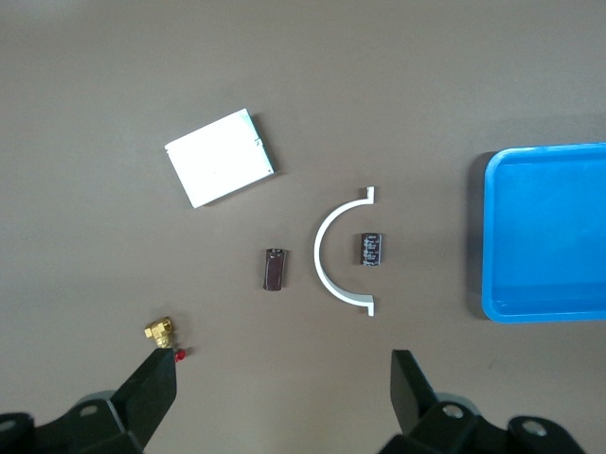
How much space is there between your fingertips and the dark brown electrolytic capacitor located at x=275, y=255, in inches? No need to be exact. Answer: 16 inches
